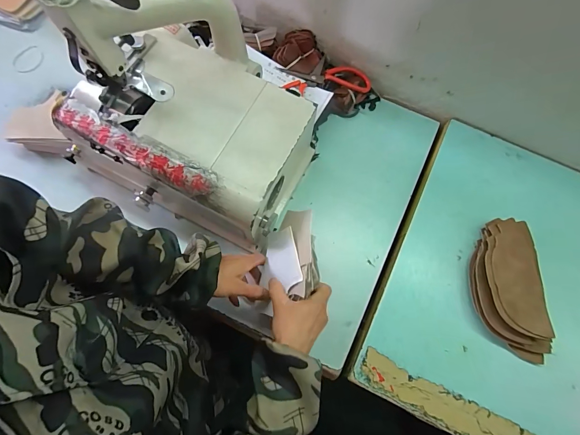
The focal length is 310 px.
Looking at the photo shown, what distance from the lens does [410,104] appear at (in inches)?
25.97

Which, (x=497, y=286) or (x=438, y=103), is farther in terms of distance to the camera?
(x=438, y=103)

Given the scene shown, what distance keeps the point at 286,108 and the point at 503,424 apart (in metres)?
0.600

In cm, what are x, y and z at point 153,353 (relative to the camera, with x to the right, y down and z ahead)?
(-15.6, 15.5, 35.3)

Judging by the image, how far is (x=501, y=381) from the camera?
0.501m

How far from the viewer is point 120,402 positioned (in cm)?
26.6

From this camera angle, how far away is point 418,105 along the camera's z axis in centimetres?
65.5

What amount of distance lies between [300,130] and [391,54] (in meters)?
0.268

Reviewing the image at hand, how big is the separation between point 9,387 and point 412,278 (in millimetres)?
526

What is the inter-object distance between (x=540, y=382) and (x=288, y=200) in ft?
1.690

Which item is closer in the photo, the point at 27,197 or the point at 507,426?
the point at 27,197

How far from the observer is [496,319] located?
49.9 cm

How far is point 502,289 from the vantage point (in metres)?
0.498

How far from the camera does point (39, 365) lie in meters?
0.218

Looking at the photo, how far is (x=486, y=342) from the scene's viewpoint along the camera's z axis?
1.695 ft

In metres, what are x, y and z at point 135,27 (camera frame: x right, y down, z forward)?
(-0.194, -0.240, 0.388)

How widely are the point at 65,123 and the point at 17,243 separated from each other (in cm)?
25.3

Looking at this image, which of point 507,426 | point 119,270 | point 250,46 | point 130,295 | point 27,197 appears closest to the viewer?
point 27,197

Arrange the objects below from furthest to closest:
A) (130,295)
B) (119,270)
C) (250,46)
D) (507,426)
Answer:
(250,46)
(507,426)
(130,295)
(119,270)

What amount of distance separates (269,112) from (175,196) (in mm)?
223

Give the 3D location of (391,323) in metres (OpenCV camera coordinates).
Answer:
(0.170, 0.179, 0.521)

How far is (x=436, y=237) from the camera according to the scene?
22.34 inches
